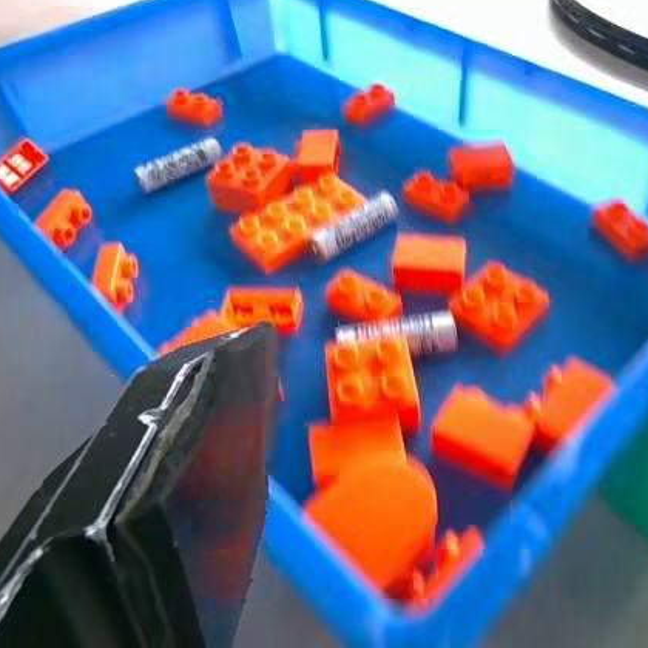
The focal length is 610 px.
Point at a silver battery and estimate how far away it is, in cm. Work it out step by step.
Position in the image: (199, 155)
Edge pixels: (139, 181), (220, 147)
Apparent size = sqrt((220 - 139)**2 + (181 - 147)**2) = 88 px
True size ~ 4.4 cm
Depth = focal length * true size / apparent size = 610 * 4.4 / 88 = 30.5 cm
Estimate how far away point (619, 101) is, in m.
0.25
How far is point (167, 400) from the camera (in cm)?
6.8
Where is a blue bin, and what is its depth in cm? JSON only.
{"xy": [278, 42], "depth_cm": 39.5}
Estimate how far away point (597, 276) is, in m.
0.25
